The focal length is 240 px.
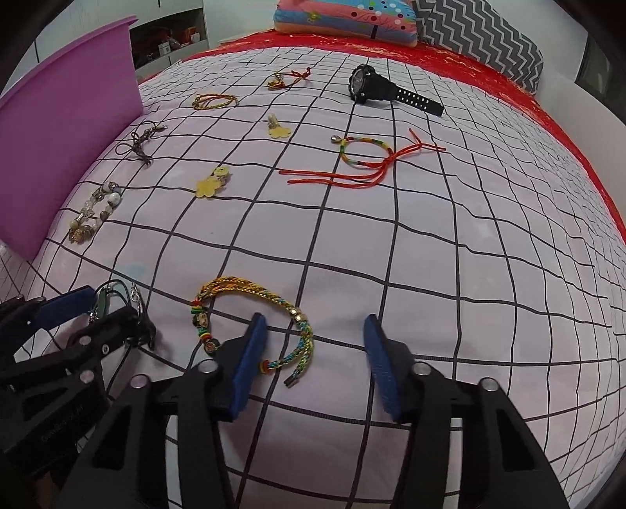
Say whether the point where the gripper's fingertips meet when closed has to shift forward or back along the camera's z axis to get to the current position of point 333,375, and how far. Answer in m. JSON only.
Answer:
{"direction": "back", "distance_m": 0.027}

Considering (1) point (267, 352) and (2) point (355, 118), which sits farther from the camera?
(2) point (355, 118)

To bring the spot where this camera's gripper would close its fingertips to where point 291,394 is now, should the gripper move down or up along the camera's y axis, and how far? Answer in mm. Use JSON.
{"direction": "down", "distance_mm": 22}

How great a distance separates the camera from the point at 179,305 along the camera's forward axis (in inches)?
4.66

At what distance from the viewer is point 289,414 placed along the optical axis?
0.093m

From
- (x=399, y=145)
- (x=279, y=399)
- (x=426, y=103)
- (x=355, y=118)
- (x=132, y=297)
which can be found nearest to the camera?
(x=279, y=399)

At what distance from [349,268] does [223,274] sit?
0.070 meters

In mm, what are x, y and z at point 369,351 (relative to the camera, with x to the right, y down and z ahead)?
(25, 39, 103)

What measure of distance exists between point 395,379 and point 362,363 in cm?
3.4

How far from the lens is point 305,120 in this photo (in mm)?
214

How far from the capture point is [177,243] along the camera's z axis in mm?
137

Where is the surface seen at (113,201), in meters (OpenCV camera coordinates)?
(-0.179, -0.058, 0.153)

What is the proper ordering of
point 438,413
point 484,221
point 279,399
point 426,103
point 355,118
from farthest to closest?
point 426,103, point 355,118, point 484,221, point 279,399, point 438,413

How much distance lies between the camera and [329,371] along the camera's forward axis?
0.104 m

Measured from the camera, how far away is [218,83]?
11.11 inches

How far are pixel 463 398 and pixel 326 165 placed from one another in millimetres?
175

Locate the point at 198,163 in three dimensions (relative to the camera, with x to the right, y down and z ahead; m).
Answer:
(-0.100, -0.090, 0.178)

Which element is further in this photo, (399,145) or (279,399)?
(399,145)

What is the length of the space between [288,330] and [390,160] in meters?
0.155

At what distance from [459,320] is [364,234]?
75mm

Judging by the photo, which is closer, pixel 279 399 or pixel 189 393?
pixel 189 393

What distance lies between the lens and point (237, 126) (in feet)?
0.683

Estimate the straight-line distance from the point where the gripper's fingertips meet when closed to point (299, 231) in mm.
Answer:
60

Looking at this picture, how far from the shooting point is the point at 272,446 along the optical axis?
85 mm

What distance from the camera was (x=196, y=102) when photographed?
236mm

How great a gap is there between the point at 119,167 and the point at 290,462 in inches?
11.70

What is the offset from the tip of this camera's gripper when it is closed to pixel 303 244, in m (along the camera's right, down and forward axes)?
(-0.007, -0.049, 0.008)
